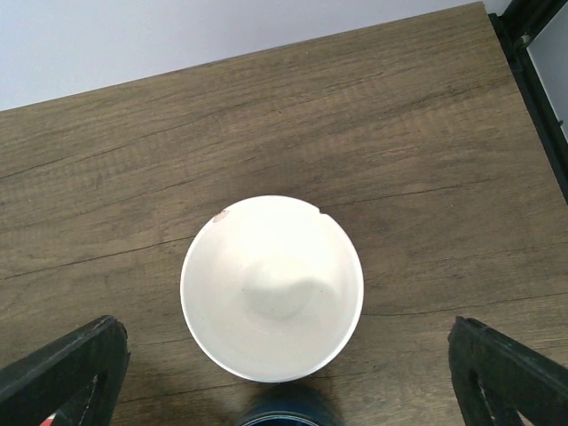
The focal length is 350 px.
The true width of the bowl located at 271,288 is 115mm.
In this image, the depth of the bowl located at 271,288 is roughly 273mm.
